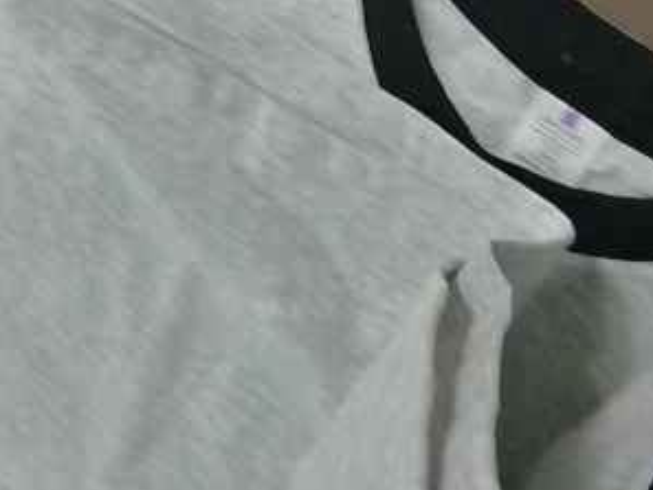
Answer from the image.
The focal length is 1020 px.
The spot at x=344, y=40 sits 32.4 centimeters from the camera.
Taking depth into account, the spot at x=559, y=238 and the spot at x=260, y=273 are 9.7 centimeters apart.
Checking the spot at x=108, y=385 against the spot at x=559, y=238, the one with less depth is the spot at x=559, y=238.
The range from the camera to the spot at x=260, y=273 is 33.7 centimeters.
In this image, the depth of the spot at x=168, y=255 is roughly 34.6 centimeters.
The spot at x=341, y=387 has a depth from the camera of 33.1 centimeters.
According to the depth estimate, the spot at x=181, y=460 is 35.1 centimeters from the camera.
